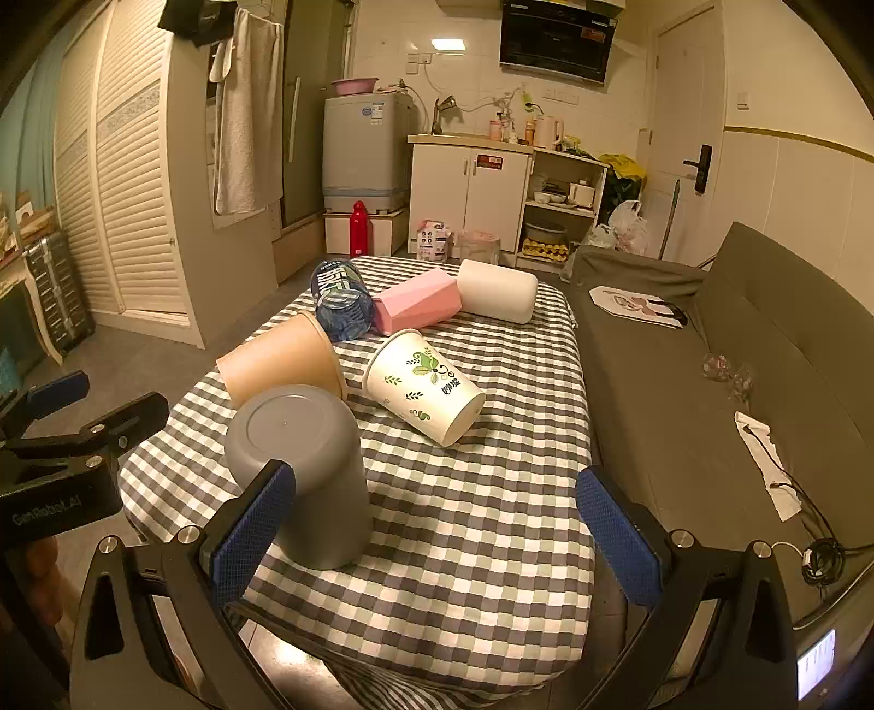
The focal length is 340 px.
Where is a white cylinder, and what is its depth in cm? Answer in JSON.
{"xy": [492, 291], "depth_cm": 41.2}
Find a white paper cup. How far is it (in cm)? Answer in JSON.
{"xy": [408, 376], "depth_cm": 25.1}
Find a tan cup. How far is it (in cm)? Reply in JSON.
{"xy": [295, 353], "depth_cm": 23.7}
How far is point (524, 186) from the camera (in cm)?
177.2
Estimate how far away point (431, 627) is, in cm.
15.0
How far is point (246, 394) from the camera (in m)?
0.217
